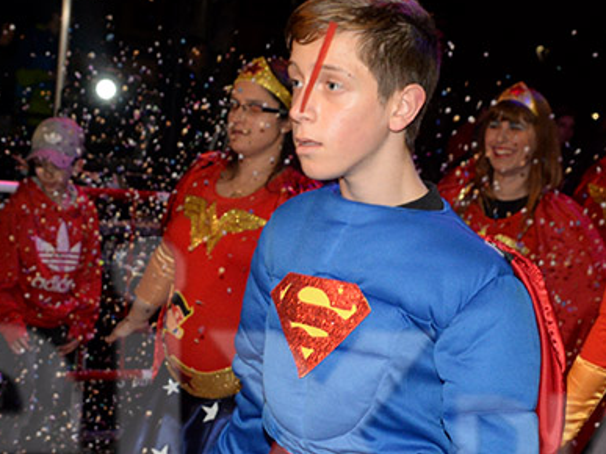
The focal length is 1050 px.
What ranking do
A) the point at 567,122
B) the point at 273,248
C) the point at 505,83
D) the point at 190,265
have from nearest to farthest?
the point at 273,248 < the point at 190,265 < the point at 567,122 < the point at 505,83

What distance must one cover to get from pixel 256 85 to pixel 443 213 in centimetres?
180

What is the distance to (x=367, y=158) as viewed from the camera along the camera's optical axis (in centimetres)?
206

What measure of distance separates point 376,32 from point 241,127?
168cm

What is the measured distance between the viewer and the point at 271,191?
145 inches

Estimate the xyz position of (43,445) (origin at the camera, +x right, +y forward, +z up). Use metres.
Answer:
(-1.37, 5.48, -1.15)

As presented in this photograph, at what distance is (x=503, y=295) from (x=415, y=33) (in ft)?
1.86

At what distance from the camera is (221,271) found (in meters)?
3.59

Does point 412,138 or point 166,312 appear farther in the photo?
point 166,312

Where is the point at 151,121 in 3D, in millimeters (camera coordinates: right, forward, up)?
(-1827, 12759, 1264)

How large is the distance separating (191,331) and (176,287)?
0.60 feet

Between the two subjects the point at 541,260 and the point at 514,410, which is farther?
the point at 541,260

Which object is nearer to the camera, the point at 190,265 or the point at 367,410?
the point at 367,410

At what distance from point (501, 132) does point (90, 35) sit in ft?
32.8

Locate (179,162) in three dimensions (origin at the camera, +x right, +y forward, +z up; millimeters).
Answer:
(-1392, 11907, 725)

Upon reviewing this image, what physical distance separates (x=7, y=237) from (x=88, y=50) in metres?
8.05

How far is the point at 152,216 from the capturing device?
7493 millimetres

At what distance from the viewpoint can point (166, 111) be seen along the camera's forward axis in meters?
12.4

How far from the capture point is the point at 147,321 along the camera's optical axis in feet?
14.3

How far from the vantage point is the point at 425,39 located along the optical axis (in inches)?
84.4

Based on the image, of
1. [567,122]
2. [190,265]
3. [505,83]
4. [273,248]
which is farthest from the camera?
[505,83]

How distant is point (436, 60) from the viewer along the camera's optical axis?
7.16 ft

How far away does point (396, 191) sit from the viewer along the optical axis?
81.7 inches
